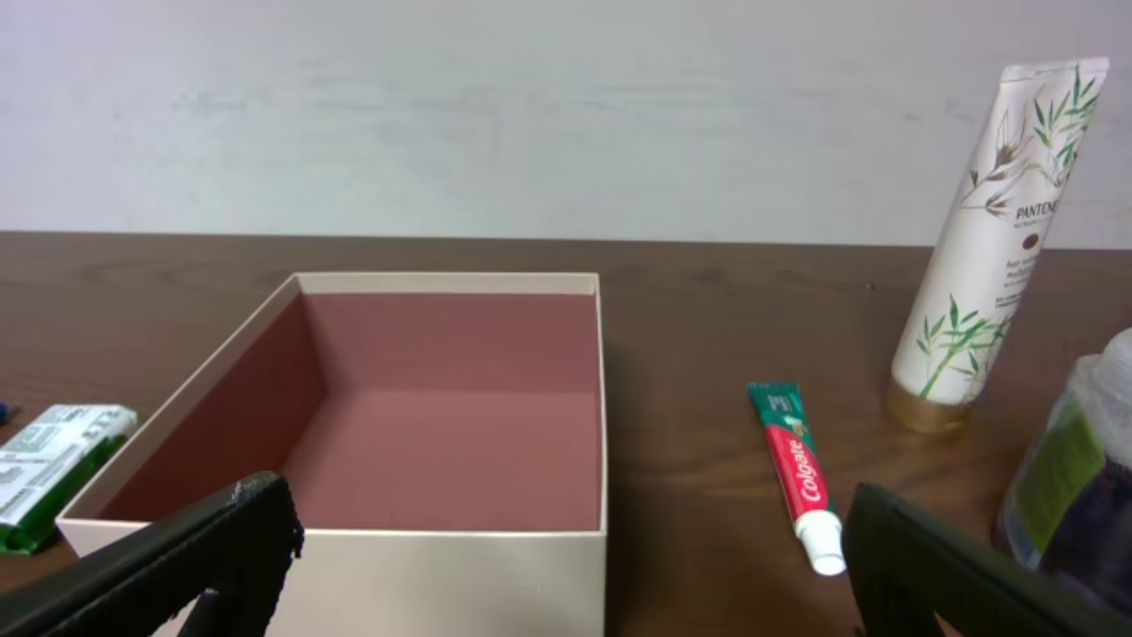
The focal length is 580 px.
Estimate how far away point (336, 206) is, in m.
0.616
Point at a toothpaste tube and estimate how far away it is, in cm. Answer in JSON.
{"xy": [775, 397], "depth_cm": 37.3}
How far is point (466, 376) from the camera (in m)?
0.387
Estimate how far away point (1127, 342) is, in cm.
22.1
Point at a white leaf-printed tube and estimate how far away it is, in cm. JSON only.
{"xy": [1023, 158], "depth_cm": 27.0}
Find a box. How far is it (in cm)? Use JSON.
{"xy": [398, 386], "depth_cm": 39.5}
